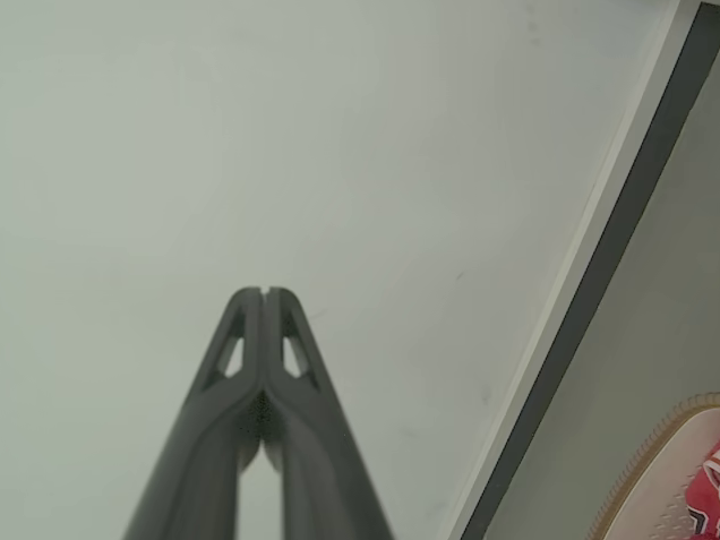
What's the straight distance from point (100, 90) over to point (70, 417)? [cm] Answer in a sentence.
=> The actual distance between point (100, 90) and point (70, 417) is close to 45.7 cm.
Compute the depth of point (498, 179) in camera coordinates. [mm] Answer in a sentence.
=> The estimated depth of point (498, 179) from the camera is 645 mm.
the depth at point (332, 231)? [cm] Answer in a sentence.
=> From where the picture was taken, point (332, 231) is about 63.8 cm away.
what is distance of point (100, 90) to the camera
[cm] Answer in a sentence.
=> Point (100, 90) sits 50.5 cm from the camera.
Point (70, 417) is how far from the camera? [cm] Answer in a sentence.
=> The estimated depth of point (70, 417) from the camera is 71.3 cm.
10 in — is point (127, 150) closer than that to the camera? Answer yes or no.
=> no
